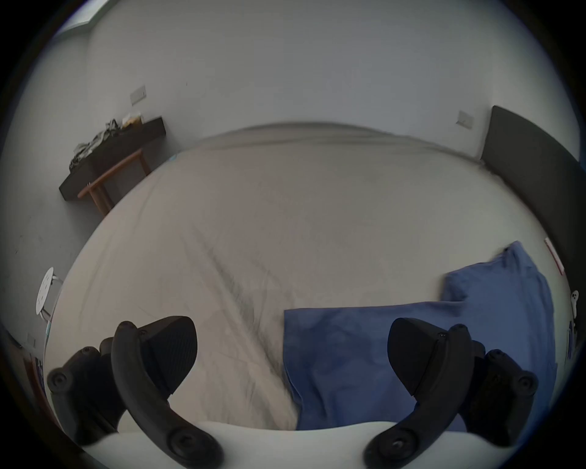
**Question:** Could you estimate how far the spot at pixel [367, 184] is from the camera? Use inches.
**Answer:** 13.4in

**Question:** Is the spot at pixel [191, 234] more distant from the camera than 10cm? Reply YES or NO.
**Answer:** YES

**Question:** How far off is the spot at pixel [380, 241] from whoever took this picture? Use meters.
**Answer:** 0.226m

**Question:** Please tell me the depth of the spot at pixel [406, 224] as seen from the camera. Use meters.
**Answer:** 0.249m

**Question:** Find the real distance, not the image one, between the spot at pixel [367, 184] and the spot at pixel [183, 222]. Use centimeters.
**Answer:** 37.7cm

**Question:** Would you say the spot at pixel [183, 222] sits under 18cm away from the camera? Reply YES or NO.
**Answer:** NO

